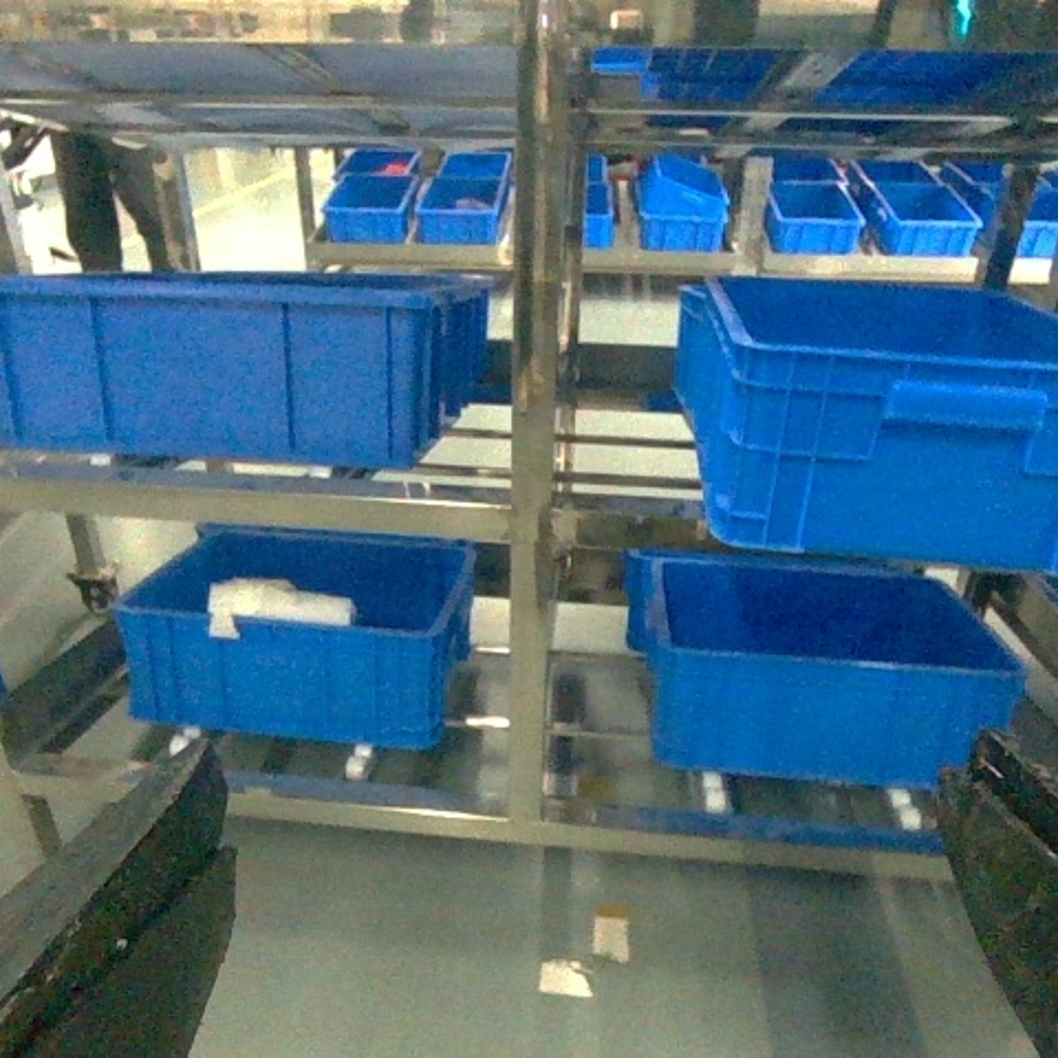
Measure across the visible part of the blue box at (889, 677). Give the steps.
Actual size ≈ 42.2 cm
Endpoints: (650, 657), (1023, 689)
Size in pixels = √((1023 - 650)² + (689 - 657)²) = 374 px
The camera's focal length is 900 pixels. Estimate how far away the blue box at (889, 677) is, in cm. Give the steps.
Distance from the camera = focal length · actual size / size in pixels = 900 · 42.2 / 374 = 101.6 cm
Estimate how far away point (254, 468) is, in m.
0.902
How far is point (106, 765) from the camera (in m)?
1.106
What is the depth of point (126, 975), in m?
0.081
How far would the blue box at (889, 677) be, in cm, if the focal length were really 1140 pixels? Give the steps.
Distance from the camera = focal length · actual size / size in pixels = 1140 · 42.2 / 374 = 128.6 cm
